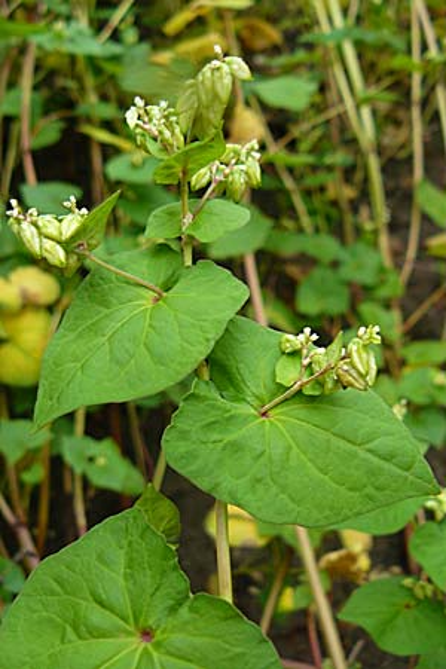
- Find the distance between the green stem near column 79, row 479 and the camera. In m, please.
- About 0.420 m.
- Judging by the image, how wide do you think the thin twig near column 27, row 113 is (m)?
- About 0.003 m, judging by the image.
- How much distance separates the camera from the large green leaf near column 289, row 440 (m)?
- 0.265 m, roughly.
- How far does the camera sit from the thin twig near column 27, row 113 (m)?
- Around 0.480 m.
